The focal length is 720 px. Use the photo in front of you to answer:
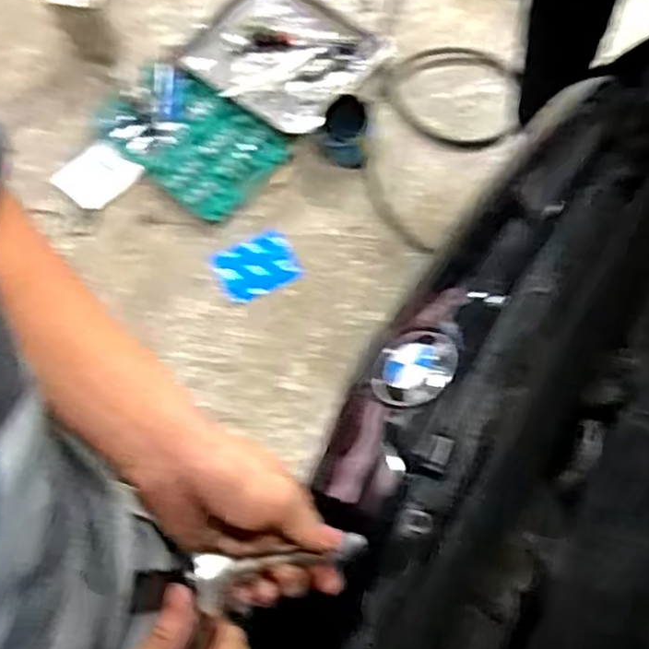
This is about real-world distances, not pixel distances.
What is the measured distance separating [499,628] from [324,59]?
1.510 metres

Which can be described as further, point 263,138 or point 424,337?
point 263,138

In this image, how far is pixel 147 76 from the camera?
6.092 feet

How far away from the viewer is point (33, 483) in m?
0.344

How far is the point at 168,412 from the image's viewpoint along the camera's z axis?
1.330ft

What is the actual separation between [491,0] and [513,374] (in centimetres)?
148.7

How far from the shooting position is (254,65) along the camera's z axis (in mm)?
1810

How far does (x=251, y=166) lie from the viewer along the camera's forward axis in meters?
1.730

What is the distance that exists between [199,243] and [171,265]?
7.9cm

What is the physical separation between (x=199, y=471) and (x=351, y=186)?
4.434 feet

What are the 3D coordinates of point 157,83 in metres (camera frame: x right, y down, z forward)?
(-0.386, -0.563, 1.837)

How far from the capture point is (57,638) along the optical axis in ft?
1.181

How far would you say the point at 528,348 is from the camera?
2.200 feet

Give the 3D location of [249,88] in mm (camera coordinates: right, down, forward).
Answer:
(-165, -544, 1789)

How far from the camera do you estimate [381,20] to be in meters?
1.869

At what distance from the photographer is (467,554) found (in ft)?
2.044

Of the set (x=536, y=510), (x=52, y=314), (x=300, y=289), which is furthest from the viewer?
(x=300, y=289)

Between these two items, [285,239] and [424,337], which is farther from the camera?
[285,239]

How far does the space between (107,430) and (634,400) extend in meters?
0.484

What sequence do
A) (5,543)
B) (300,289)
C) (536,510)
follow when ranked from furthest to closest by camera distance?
(300,289) > (536,510) > (5,543)

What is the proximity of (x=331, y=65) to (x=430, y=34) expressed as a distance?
252 mm

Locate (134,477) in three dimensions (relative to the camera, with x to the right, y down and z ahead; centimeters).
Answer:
(-10.5, 8.7, 41.0)

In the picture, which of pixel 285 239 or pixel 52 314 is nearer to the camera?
pixel 52 314
